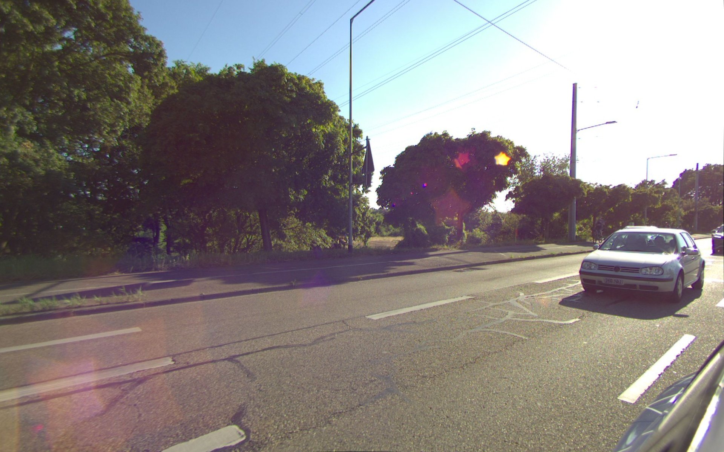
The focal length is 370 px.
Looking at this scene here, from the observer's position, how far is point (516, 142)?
60.0 feet

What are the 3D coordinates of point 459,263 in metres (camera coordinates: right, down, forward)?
(3.46, 1.36, 12.66)

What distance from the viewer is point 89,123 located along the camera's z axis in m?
13.6

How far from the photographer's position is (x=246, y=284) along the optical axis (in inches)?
320

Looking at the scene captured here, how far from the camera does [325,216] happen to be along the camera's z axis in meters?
15.3

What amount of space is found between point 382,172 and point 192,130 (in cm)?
951

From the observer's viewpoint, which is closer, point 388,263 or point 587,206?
point 388,263

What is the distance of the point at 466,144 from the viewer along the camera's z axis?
1692cm

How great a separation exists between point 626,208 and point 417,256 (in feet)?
108

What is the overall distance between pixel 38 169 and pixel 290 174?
23.4 ft

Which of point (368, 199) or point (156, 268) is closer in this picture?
point (156, 268)

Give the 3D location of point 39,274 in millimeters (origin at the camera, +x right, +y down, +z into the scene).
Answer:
(-6925, 1101, 8155)

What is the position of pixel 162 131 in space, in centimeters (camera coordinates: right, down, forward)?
(-534, -240, 1028)

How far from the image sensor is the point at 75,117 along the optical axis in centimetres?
1423

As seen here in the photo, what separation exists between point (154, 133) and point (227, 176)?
7.39 ft

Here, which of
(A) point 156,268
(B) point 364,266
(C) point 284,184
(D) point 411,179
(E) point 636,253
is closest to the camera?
(E) point 636,253

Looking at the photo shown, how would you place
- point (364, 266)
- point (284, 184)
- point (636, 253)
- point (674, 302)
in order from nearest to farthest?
point (674, 302) < point (636, 253) < point (364, 266) < point (284, 184)

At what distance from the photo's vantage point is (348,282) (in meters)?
9.28

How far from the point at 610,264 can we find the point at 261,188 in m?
9.55

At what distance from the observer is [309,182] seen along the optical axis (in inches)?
522

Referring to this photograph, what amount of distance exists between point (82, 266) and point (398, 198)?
12.2m

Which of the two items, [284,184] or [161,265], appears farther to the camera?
[284,184]

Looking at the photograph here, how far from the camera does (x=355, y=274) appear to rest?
1000 centimetres
